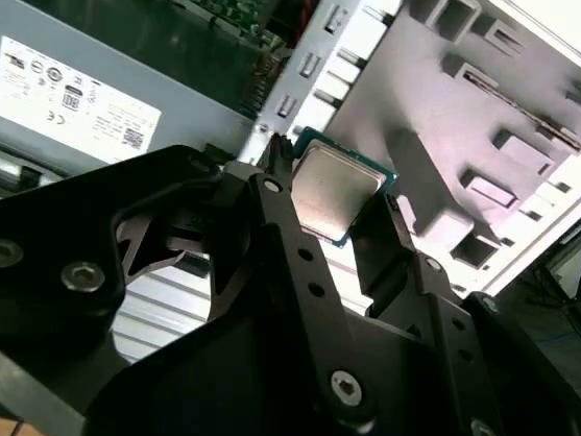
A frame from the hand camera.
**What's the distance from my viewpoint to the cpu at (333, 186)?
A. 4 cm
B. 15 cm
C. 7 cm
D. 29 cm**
B.

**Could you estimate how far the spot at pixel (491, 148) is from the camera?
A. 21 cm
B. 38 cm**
B.

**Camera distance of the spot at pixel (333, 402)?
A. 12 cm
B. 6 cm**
B.

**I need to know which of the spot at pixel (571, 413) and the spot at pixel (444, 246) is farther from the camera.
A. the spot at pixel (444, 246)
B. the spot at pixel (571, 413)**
A.

